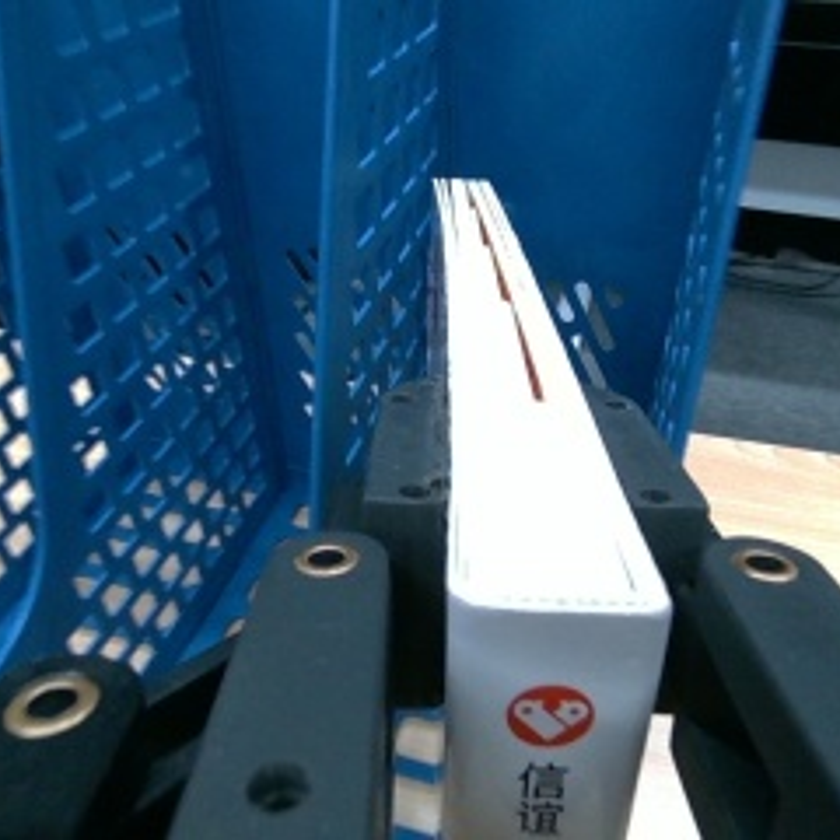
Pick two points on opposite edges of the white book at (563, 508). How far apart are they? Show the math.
True size ≈ 1.8 cm
Edge pixels: (449, 510), (628, 508)
Size in pixels = √((628 − 449)² + (510 − 508)²) = 179 px
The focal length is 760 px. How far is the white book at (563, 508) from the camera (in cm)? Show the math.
Distance from the camera = focal length × true size ÷ size in pixels = 760 × 1.8 ÷ 179 = 7.6 cm
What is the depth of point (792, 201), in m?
1.549
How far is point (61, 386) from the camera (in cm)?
21.0
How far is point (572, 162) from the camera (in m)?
0.247
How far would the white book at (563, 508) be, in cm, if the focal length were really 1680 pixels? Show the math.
Distance from the camera = focal length × true size ÷ size in pixels = 1680 × 1.8 ÷ 179 = 16.9 cm
